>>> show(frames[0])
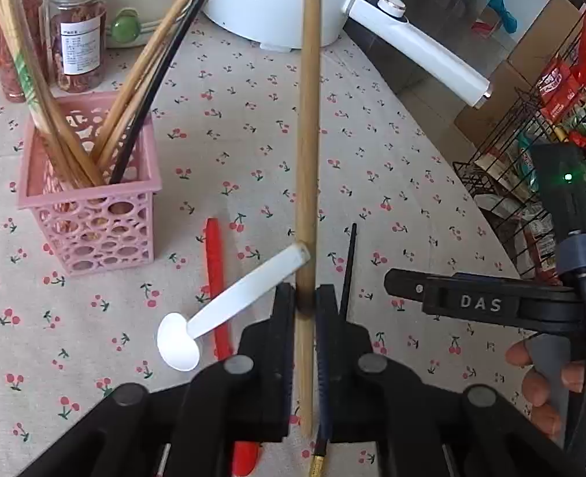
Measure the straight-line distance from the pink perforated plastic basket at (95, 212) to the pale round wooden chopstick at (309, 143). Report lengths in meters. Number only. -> 0.118
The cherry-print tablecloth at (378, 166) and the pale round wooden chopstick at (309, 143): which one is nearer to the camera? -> pale round wooden chopstick
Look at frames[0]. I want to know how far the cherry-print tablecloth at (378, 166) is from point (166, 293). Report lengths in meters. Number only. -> 0.251
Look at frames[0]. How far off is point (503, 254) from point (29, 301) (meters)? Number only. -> 0.459
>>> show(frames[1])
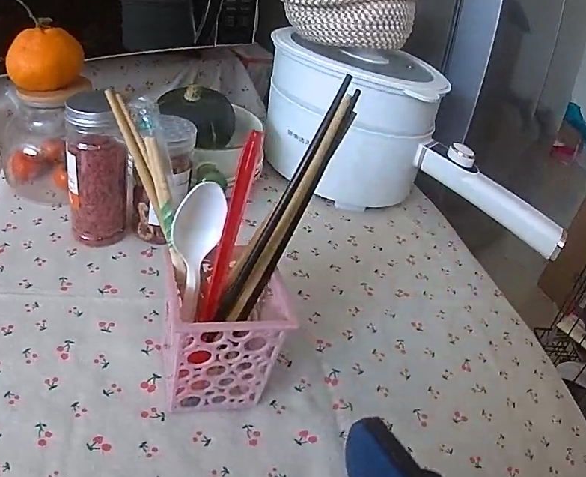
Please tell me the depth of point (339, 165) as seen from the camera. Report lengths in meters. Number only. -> 0.543
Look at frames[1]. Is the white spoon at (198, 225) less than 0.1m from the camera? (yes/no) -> no
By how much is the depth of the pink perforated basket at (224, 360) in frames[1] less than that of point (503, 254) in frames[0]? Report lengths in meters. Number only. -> 0.077
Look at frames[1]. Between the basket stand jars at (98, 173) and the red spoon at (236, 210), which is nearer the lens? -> red spoon
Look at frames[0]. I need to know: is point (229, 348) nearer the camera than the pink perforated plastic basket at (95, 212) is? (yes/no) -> no
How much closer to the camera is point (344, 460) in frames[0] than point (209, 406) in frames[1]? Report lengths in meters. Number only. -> 0.105
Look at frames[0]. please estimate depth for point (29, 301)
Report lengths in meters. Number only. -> 0.196
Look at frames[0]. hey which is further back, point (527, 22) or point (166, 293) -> point (527, 22)
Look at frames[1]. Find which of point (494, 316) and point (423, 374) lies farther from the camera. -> point (494, 316)
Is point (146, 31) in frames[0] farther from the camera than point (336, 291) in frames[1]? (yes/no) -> no
